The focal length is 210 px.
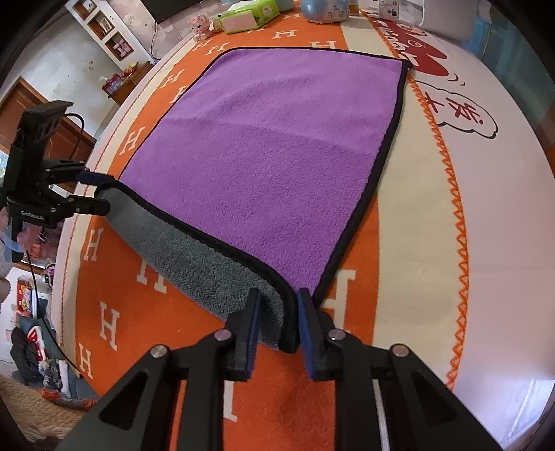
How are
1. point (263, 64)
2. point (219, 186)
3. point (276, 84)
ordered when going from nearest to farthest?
point (219, 186) < point (276, 84) < point (263, 64)

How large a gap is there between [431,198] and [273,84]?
0.205 meters

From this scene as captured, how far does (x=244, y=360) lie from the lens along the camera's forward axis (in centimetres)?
6.8

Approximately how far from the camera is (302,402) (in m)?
0.113

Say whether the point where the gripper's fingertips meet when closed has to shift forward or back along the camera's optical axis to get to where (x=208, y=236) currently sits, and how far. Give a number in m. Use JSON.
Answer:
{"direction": "forward", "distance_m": 0.023}

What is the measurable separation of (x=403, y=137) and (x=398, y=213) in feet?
0.253

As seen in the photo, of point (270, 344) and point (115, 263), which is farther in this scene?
point (115, 263)

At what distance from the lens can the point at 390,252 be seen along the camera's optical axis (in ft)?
0.422

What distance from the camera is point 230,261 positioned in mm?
142

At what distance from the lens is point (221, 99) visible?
21.2cm

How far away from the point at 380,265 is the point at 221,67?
1.151ft

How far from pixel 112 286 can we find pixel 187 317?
12.1 centimetres

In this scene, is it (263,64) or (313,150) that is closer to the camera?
(313,150)

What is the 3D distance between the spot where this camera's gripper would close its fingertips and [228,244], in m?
0.052

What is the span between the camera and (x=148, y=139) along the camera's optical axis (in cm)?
23.4

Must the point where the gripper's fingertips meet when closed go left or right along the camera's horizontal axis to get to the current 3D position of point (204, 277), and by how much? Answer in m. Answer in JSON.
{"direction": "left", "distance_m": 0.054}

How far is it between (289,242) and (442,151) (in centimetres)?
16.2

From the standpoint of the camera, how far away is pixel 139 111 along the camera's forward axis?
29.4 centimetres

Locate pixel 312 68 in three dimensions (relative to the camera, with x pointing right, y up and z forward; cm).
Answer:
(4.2, 20.7, 19.6)

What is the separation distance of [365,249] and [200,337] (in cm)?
13.7

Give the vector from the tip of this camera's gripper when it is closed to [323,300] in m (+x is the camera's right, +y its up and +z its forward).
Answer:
(0.028, -0.004, 0.002)

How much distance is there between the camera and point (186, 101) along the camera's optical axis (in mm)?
236

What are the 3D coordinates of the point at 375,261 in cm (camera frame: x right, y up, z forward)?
(6.4, -1.5, 13.0)

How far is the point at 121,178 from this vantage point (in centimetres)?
22.6

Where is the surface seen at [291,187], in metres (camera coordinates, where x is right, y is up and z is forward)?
(0.010, 0.037, 0.155)

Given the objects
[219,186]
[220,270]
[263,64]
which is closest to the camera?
[220,270]

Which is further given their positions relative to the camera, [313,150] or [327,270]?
[313,150]
